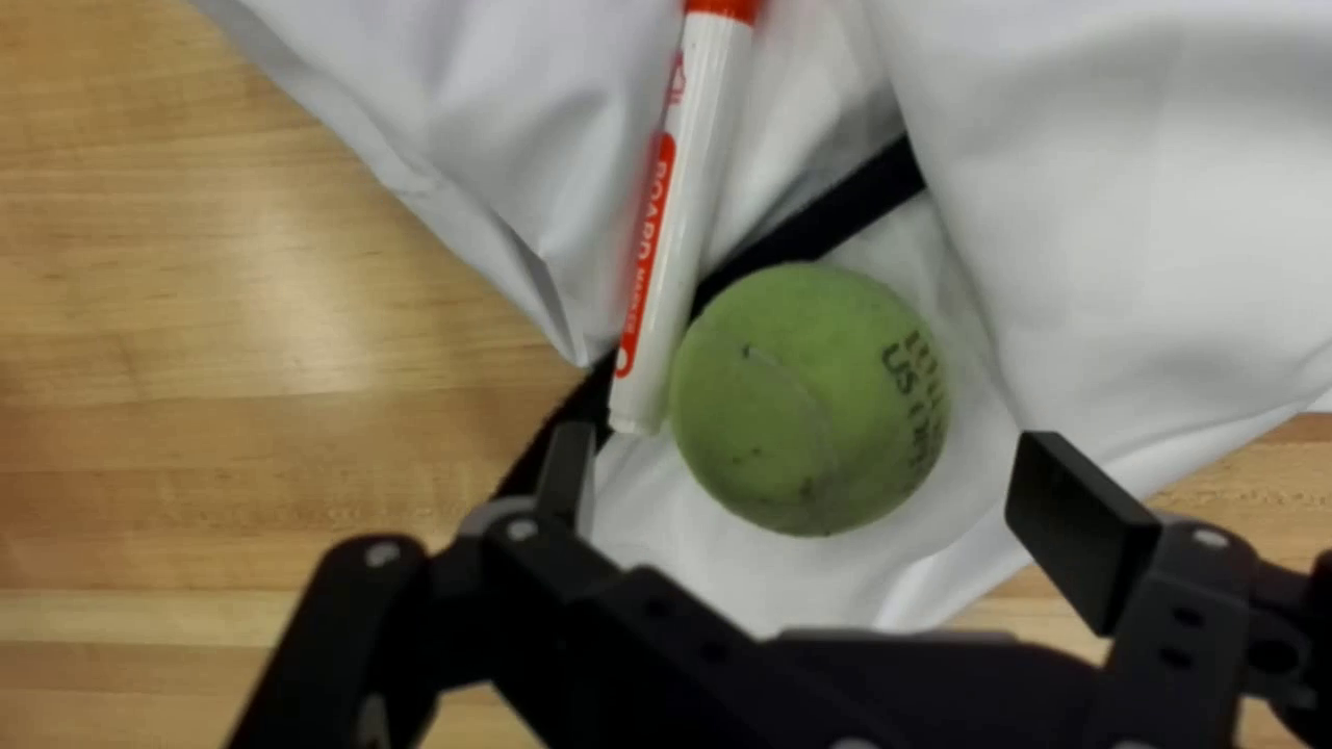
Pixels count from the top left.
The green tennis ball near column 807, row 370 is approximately 0.06 meters in width.
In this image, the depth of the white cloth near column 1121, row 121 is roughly 0.16 meters.
